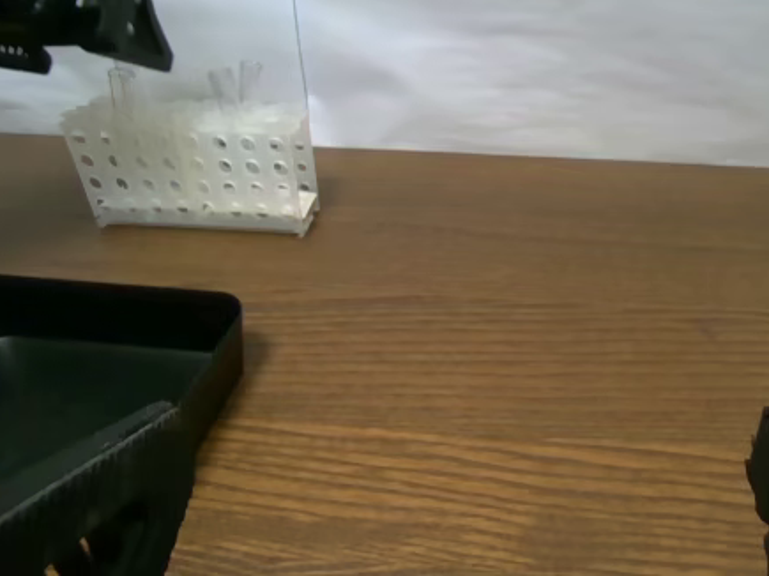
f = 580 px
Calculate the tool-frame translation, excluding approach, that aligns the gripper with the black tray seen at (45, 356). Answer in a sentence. The gripper should go 262 mm left and 141 mm down.
